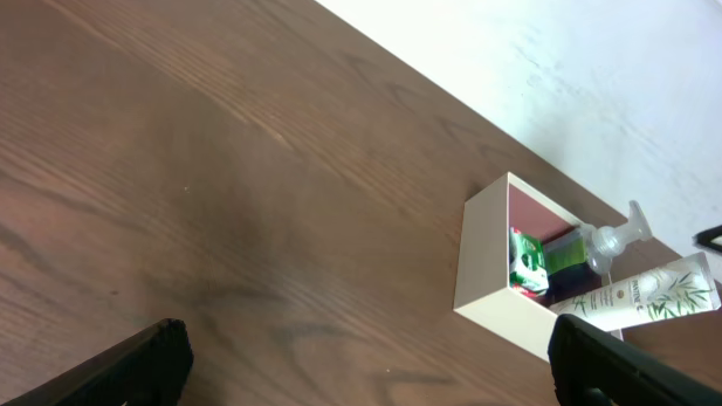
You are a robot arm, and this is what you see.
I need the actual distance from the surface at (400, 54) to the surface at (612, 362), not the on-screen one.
Approximately 0.706 m.
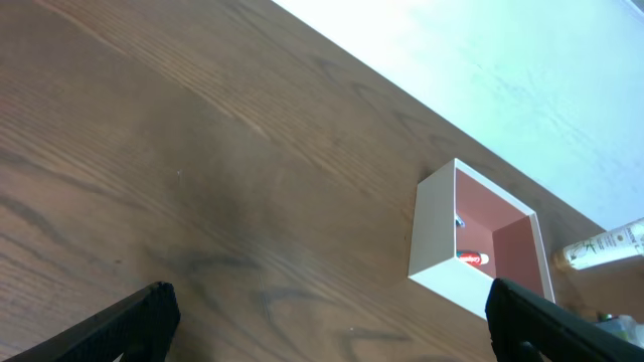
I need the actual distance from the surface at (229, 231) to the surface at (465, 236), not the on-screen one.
Approximately 0.417 m.
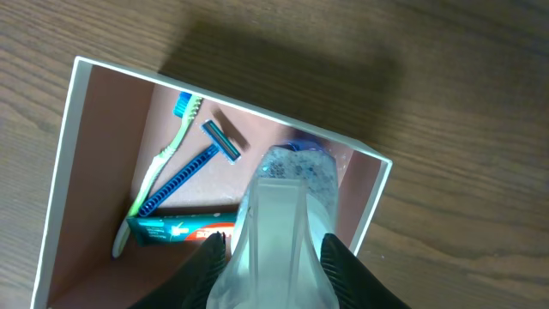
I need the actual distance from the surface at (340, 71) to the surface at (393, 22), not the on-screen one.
Approximately 0.055 m.
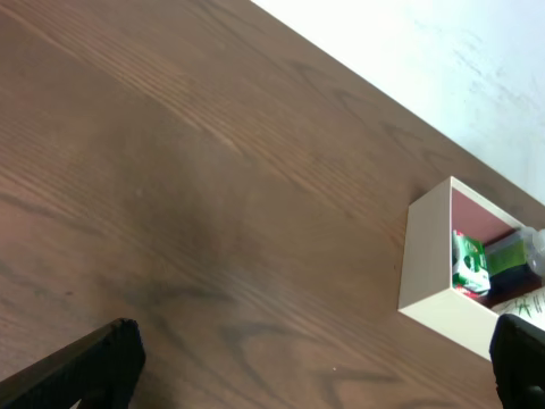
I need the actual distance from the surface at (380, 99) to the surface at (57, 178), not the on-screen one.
Approximately 0.561 m.
